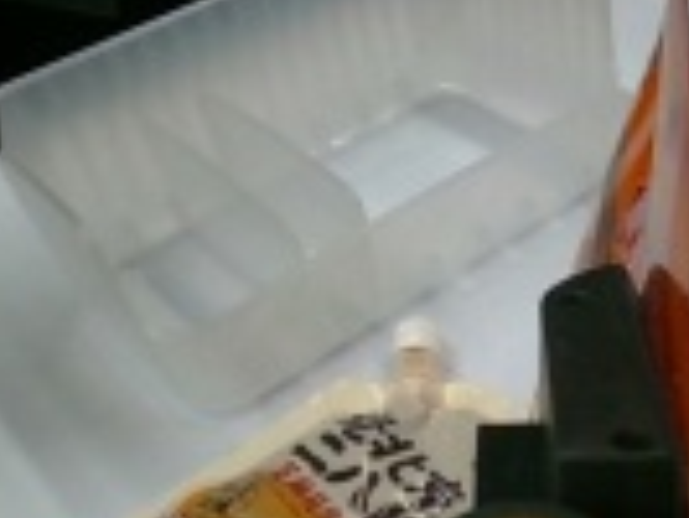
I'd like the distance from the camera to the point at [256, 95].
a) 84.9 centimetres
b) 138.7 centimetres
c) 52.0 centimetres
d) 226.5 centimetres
c
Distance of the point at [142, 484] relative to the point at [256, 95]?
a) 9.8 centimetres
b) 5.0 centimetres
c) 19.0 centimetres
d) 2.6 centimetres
c
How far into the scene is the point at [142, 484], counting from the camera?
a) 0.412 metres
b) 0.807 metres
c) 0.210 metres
a
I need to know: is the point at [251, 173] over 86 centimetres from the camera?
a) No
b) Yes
a
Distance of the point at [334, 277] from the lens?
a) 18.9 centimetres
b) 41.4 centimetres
b
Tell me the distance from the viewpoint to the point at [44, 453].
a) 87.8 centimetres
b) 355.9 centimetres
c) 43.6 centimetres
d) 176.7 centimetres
c
